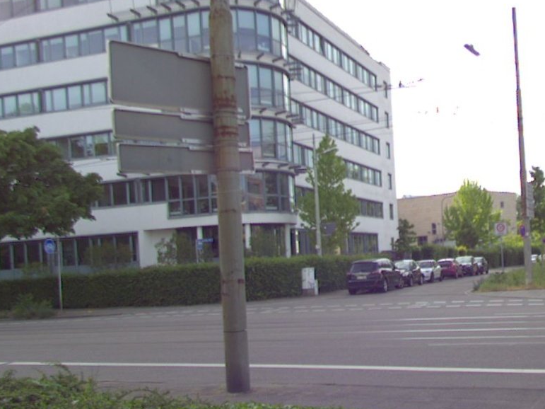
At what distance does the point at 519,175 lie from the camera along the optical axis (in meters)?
29.5

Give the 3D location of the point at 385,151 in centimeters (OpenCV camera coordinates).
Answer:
(1170, -530, 7220)

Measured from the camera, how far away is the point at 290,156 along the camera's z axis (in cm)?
4508

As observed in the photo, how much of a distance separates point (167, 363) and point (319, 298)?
21.4m

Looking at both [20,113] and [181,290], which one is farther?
[20,113]

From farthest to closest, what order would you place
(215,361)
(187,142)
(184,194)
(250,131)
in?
(184,194)
(215,361)
(250,131)
(187,142)

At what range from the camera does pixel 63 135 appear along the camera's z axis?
155 feet

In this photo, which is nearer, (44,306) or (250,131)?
(250,131)

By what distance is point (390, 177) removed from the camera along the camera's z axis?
7311cm

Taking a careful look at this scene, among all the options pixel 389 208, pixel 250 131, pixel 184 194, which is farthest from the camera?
pixel 389 208

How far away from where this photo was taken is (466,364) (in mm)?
10988

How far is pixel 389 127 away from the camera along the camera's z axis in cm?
7420

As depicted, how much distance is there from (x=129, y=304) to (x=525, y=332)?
23543mm

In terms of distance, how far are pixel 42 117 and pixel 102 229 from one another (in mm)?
8275

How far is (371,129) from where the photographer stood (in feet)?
226

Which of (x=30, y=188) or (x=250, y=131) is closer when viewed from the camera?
(x=250, y=131)

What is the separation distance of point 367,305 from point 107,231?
22366mm

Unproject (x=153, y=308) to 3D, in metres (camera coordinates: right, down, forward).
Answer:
(-5.42, 4.76, 33.80)

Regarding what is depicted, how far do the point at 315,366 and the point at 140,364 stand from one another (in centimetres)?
391

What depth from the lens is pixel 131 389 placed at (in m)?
10.6

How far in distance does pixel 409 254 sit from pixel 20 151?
32085 millimetres

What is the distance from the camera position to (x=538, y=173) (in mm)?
37997

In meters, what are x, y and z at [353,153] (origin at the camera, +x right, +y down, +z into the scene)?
(7.38, -4.46, 63.49)
